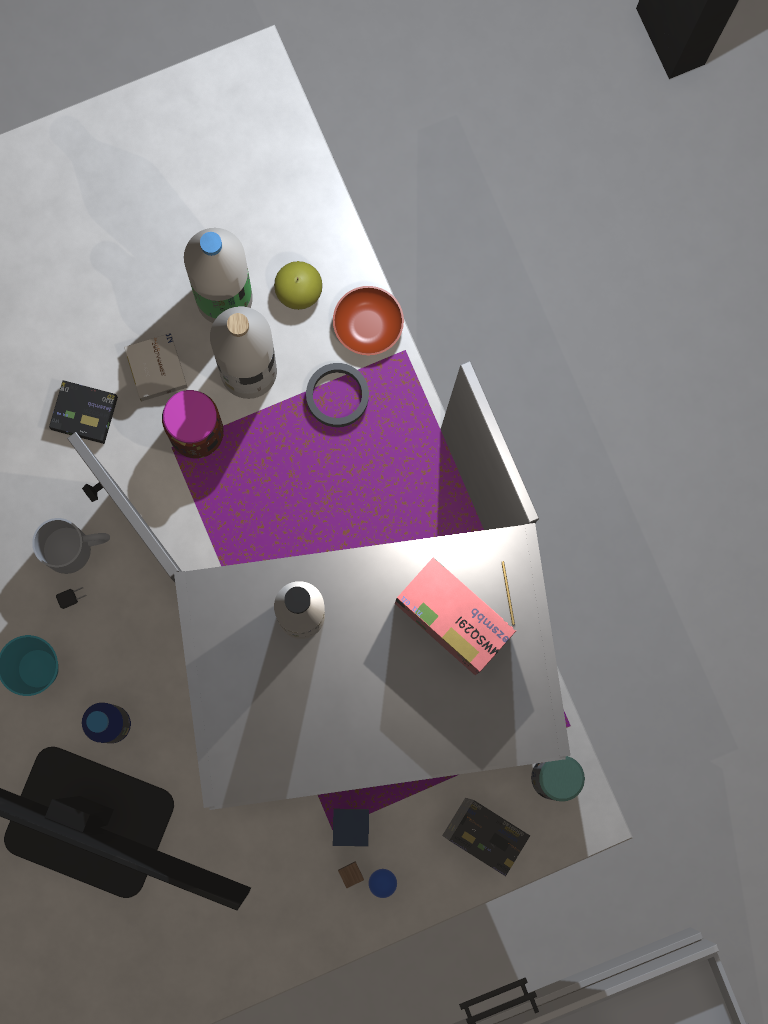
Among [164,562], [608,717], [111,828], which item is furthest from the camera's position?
[608,717]

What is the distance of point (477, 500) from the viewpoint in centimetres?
275.8

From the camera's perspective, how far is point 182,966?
2.73m

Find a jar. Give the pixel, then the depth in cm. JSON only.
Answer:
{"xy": [193, 424], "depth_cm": 269.9}

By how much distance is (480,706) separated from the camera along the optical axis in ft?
7.62

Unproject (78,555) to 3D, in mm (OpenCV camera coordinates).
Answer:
(-450, 64, 2711)

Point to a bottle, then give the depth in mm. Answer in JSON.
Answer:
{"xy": [299, 609], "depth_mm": 2100}

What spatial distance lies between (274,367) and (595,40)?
1501 millimetres

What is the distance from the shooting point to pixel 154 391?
2.81 meters

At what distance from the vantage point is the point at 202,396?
270.5cm

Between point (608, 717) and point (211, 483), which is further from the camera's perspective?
point (608, 717)

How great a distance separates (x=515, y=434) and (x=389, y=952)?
1.07 meters

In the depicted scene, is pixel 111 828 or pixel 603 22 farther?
pixel 603 22

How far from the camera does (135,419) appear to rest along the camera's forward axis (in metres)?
2.83

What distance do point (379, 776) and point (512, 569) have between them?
311 mm

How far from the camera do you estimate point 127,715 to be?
108.30 inches

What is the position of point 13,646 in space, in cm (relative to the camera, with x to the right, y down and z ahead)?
(-54.6, 19.8, 271.0)

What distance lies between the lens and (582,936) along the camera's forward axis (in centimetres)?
365.0

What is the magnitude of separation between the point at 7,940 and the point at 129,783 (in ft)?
0.95
